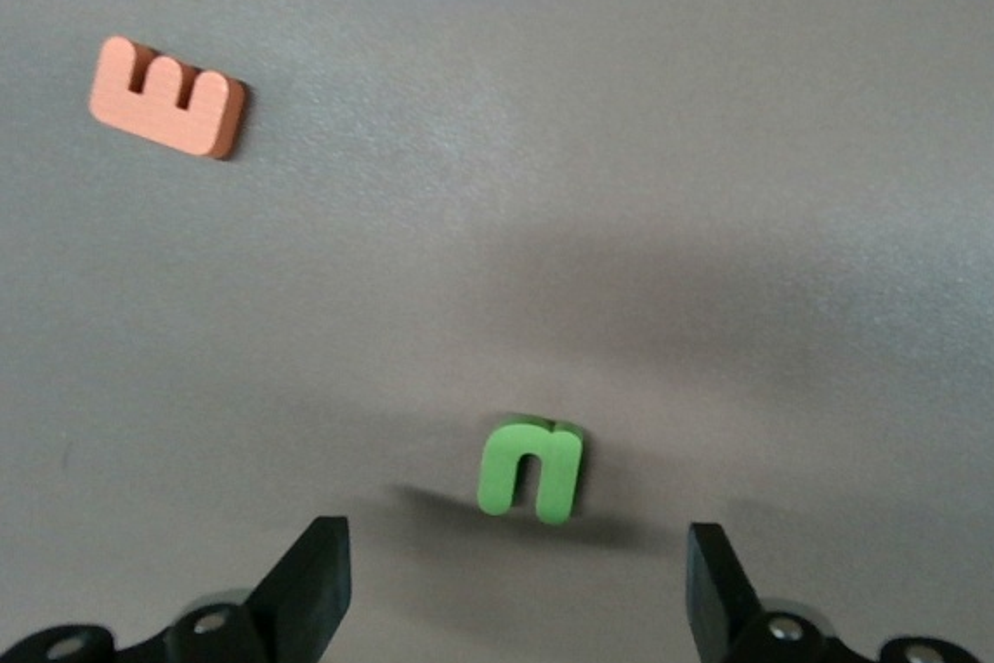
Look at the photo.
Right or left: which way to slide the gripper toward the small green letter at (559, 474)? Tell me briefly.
For the small green letter at (559, 474), it's right.
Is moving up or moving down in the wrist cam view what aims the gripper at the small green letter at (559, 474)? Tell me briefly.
Looks like up.
